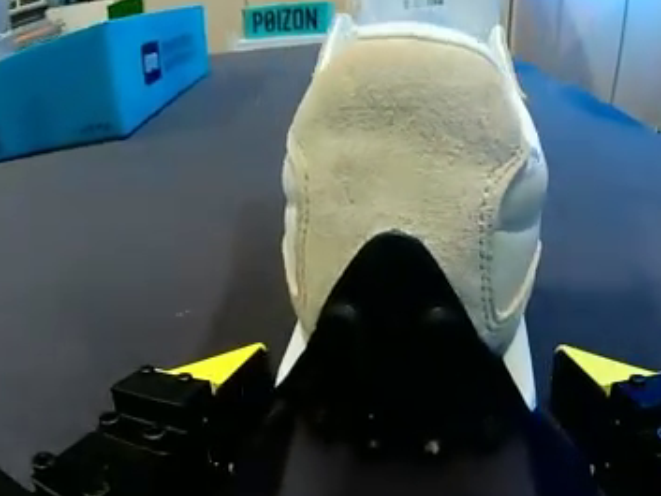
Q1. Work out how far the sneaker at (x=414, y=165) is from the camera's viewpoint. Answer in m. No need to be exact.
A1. About 0.09 m

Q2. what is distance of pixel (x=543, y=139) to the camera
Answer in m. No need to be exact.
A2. About 0.33 m

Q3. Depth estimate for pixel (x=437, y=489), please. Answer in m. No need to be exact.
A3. About 0.11 m

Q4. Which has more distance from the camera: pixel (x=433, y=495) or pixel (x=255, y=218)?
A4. Pixel (x=255, y=218)

